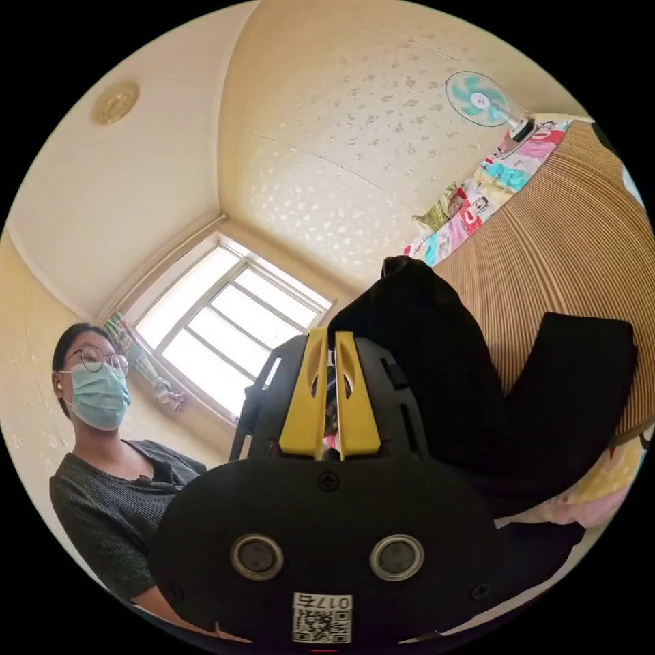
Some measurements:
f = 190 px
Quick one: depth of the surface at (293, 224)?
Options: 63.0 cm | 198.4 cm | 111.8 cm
198.4 cm
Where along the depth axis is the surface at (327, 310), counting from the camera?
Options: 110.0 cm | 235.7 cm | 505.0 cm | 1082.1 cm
235.7 cm
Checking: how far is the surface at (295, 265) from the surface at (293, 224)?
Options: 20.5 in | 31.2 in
20.5 in
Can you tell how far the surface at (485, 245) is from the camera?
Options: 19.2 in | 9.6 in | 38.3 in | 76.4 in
19.2 in
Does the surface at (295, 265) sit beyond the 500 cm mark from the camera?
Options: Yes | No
No
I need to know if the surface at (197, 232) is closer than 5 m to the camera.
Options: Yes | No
Yes
